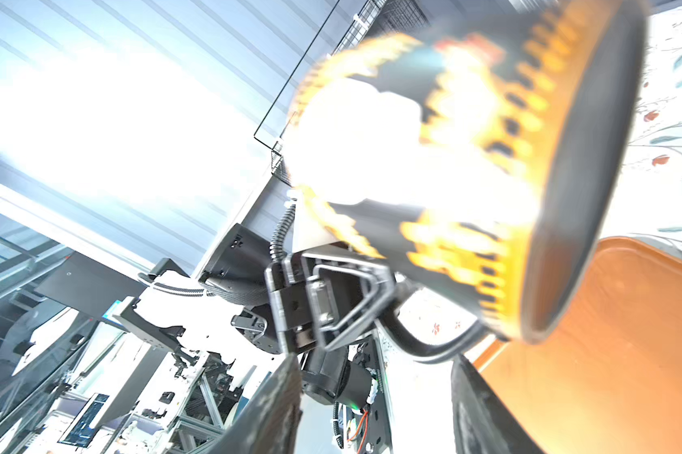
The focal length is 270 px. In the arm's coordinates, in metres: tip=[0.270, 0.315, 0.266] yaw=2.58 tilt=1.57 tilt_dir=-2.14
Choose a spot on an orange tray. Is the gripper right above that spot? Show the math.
Orange tray: pixel (650, 379)
Where the gripper would land: below the picture
Offset right in the picture ~ 0.054 m
Offset up in the picture ~ 0.076 m
Picture right, in the arm's axes = (cos(yaw), sin(yaw)) = (cos(2.58), sin(2.58)) = (-0.846, 0.533)
Picture up, in the arm's axes = (-sin(yaw), cos(yaw)) = (-0.533, -0.846)
Move = offset right * picture right + offset up * picture up = 0.054 * (-0.846, 0.533) + 0.076 * (-0.533, -0.846) = (-0.086, -0.036) m
Goal = tip + move = (0.270, 0.315) + (-0.086, -0.036) = (0.184, 0.279) m
Distance to move = sqrt((-0.086)**2 + (-0.036)**2) = 0.093 m
Lined up (within 0.02 m)? 0.093 >= 0.02, so no
